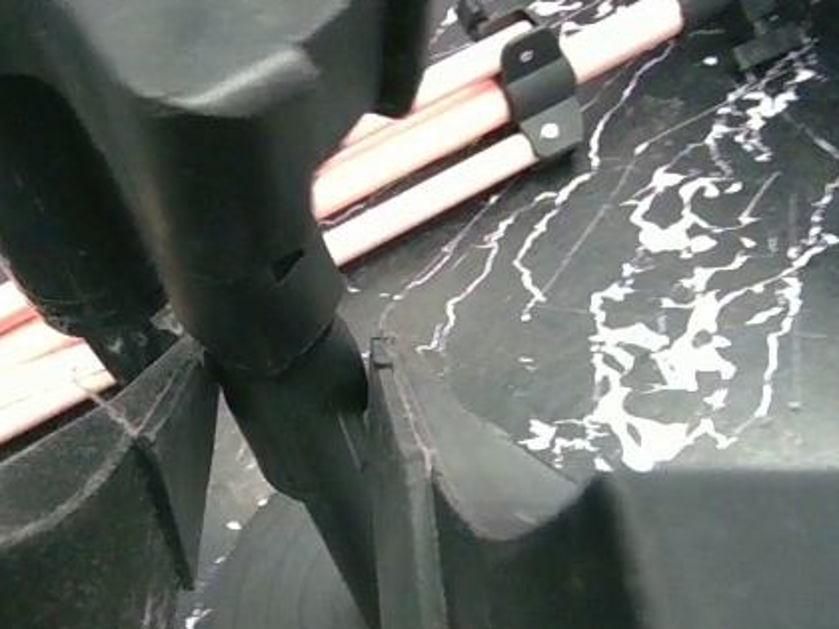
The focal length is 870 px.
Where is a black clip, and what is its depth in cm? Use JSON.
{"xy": [540, 82], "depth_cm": 33.2}
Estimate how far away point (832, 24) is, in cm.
36.9
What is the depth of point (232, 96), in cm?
7.0
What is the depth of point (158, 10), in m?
0.074
